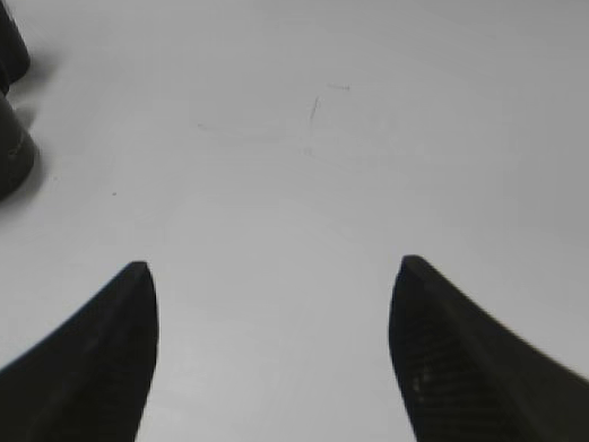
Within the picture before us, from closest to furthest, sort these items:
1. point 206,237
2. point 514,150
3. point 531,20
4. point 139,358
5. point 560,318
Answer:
point 139,358
point 560,318
point 206,237
point 514,150
point 531,20

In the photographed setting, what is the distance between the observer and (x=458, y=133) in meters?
0.449

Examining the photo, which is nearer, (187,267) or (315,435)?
(315,435)

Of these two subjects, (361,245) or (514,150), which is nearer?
(361,245)

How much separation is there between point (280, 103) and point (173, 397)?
25.7cm

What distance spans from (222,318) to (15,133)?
0.208 meters

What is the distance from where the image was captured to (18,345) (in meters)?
0.348

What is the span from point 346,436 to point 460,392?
247mm

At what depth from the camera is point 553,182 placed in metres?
0.418

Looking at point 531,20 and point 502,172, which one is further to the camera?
point 531,20

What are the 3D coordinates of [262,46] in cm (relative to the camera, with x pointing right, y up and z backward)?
(-3.0, 16.5, -51.8)

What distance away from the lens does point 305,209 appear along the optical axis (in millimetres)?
406

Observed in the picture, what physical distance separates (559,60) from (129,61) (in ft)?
1.285

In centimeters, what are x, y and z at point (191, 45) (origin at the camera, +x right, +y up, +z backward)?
(-9.8, 16.8, -52.1)

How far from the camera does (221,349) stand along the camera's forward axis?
0.345m

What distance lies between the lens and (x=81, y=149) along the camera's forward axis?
0.444 metres

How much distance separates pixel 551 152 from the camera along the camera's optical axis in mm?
436

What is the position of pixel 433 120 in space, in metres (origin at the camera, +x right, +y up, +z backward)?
(0.115, 0.083, -0.458)

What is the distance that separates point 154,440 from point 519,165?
31.9 centimetres

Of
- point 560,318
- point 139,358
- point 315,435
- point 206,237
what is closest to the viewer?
point 139,358

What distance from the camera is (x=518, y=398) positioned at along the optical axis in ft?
0.239

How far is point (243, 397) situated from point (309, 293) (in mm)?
77

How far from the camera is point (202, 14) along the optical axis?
55.1 cm
